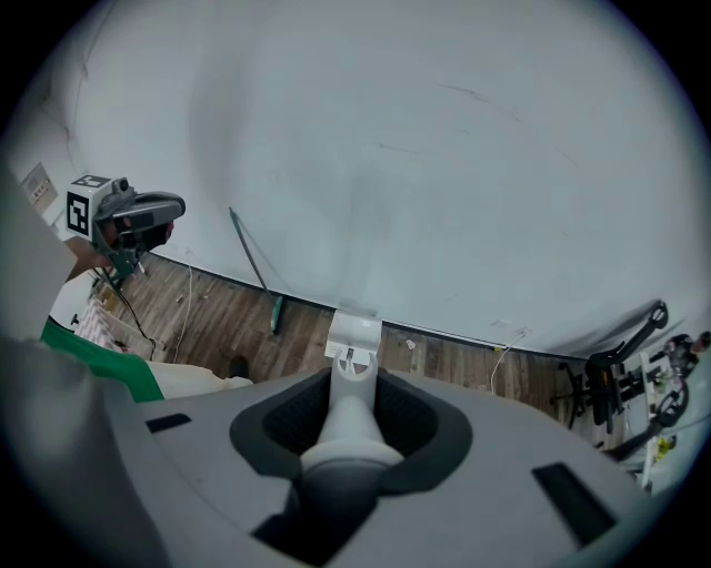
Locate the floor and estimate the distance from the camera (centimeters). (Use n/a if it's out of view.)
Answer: x=223, y=323, 109 cm
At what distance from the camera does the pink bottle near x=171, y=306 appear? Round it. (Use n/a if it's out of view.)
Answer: n/a
